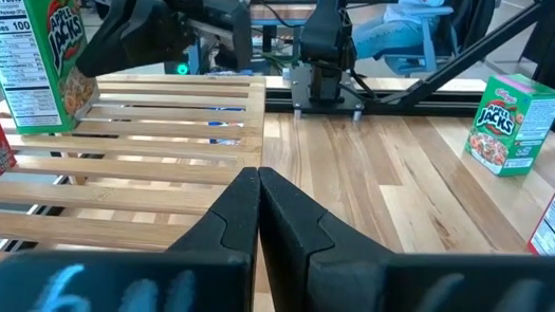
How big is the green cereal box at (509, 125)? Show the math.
Real size ~ 12.8 cm
Edge pixels: (490, 169), (530, 80)
Size in pixels = sqrt((530 - 490)**2 + (169 - 80)**2) = 98 px
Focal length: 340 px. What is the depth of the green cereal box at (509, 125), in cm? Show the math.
Depth = focal length * real size / size in pixels = 340 * 12.8 / 98 = 44.4 cm
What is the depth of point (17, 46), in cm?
23.1
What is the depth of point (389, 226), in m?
0.399
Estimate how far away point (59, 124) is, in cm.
26.2
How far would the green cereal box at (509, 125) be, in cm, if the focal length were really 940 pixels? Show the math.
Depth = focal length * real size / size in pixels = 940 * 12.8 / 98 = 122.8 cm
